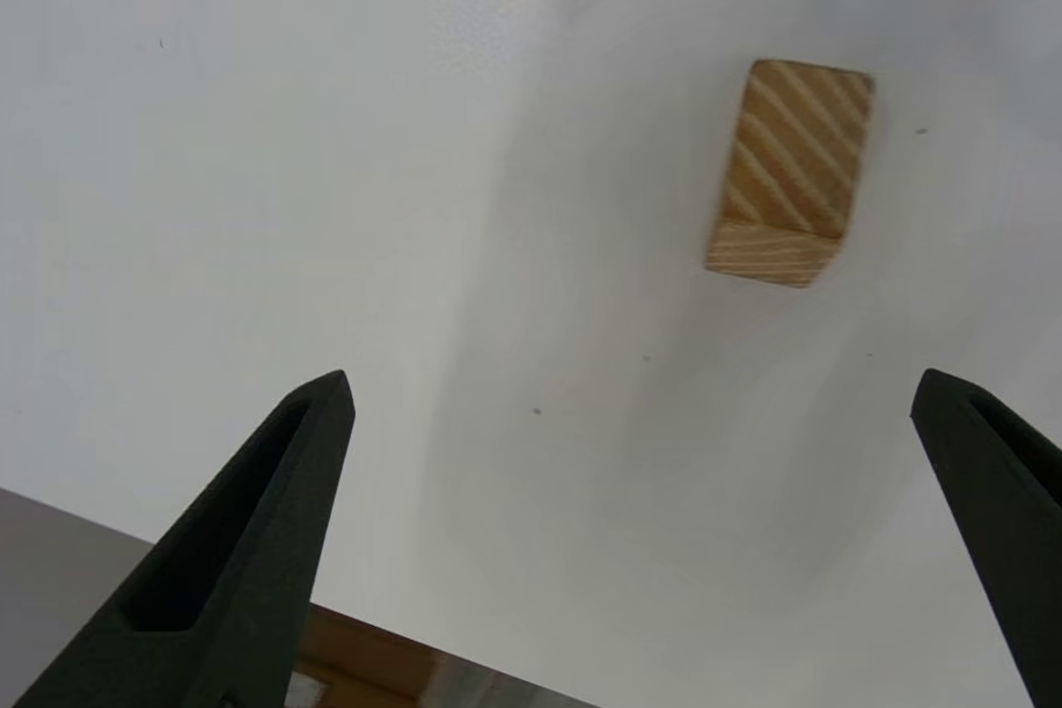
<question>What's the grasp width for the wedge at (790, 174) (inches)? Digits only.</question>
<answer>1.0</answer>
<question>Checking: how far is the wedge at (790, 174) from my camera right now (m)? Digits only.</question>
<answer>0.149</answer>
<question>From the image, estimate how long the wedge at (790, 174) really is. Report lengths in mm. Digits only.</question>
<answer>45</answer>
